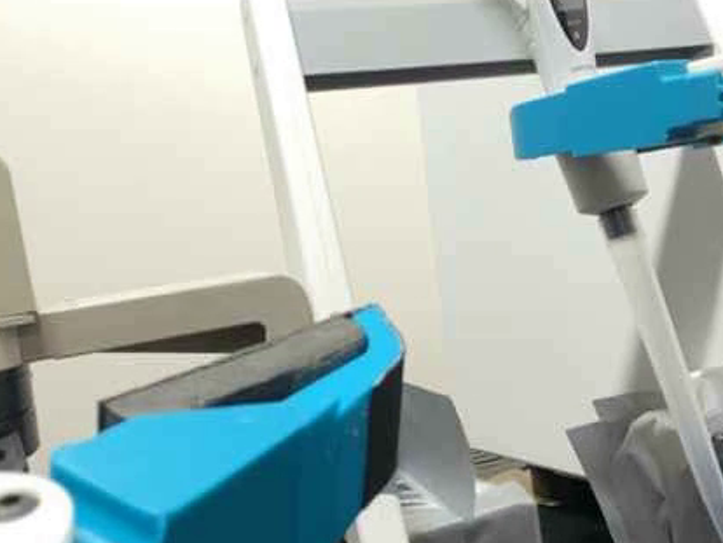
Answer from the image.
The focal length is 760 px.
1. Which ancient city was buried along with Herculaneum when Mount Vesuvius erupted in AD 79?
Pompeii
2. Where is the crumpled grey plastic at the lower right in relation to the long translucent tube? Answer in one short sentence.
The crumpled grey plastic is next to the lower part of the translucent tube.
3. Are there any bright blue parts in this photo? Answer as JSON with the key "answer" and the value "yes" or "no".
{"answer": "yes"}
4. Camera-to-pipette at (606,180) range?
Roughly 36.8 cm.
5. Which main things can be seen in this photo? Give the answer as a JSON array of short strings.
["pipette with a translucent tip", "blue and black gripper parts", "white upright bar", "beige arm-like bracket", "crumpled grey plastic", "round white part with a dark hole"]
